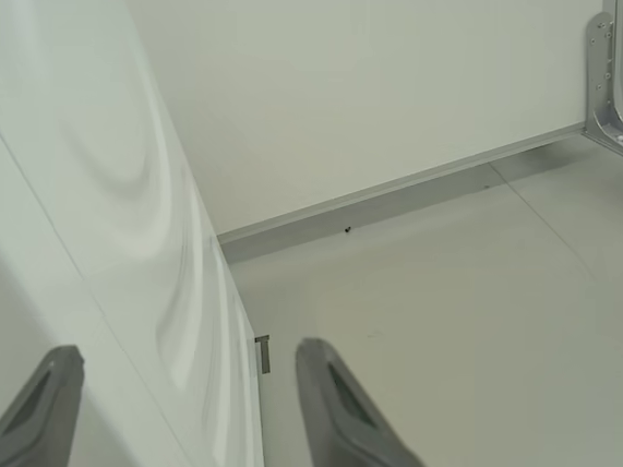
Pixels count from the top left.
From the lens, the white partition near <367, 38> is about 0.75 meters away.
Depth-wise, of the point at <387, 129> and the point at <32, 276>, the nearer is the point at <32, 276>.
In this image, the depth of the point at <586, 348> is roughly 0.64 meters.
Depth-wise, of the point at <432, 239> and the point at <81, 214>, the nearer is the point at <81, 214>.
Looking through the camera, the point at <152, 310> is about 0.35 meters away.
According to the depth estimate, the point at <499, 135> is 0.86 meters from the camera.
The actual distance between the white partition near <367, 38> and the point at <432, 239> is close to 0.30 meters.
